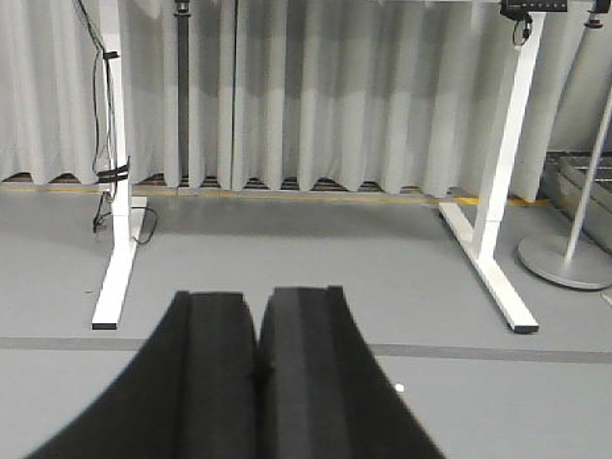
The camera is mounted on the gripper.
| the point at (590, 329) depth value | 68.3 inches |
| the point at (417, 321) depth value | 67.0 inches |
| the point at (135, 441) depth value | 3.1 inches |
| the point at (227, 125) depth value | 82.3 inches |
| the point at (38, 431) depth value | 50.0 inches |
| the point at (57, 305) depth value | 63.7 inches |
